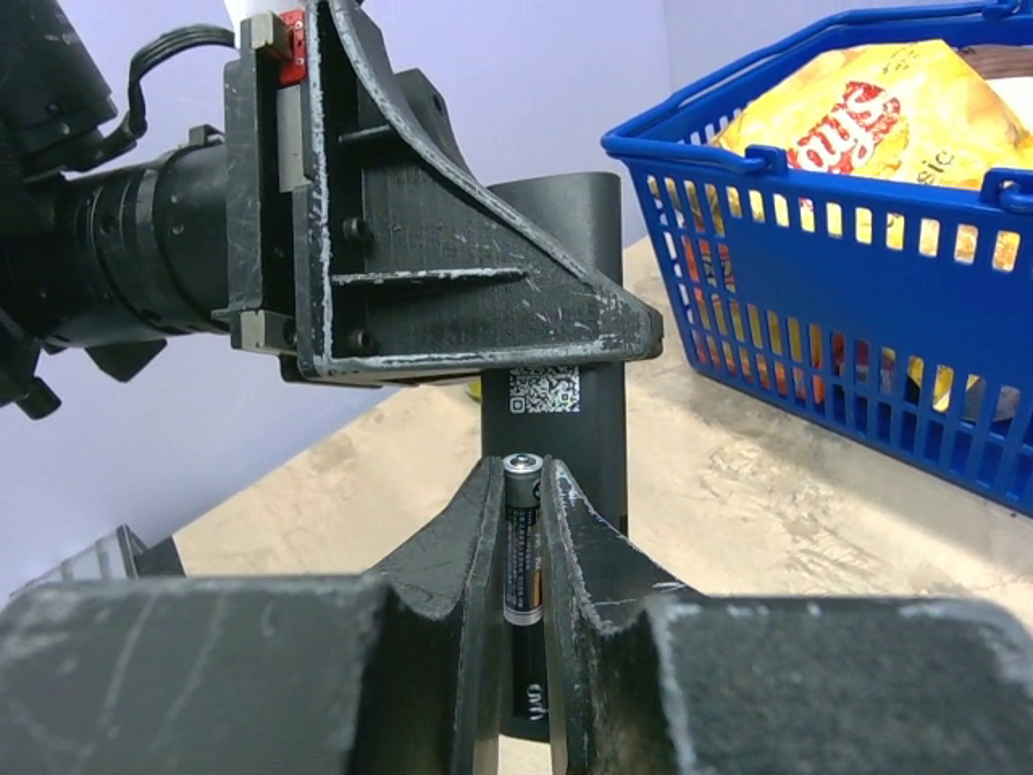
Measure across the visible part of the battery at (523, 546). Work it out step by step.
Real span ≈ 3.8 cm
Edges: (523, 454), (523, 625)
Span in the image = 625 - 454 = 171 px
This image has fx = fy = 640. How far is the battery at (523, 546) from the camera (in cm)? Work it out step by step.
Depth = focal length · real span / span in the image = 640 · 3.8 / 171 = 14.2 cm
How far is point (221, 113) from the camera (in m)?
0.489
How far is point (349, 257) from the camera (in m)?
0.163
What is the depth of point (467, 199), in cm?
16.1
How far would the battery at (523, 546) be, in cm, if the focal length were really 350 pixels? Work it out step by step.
Depth = focal length · real span / span in the image = 350 · 3.8 / 171 = 7.8 cm
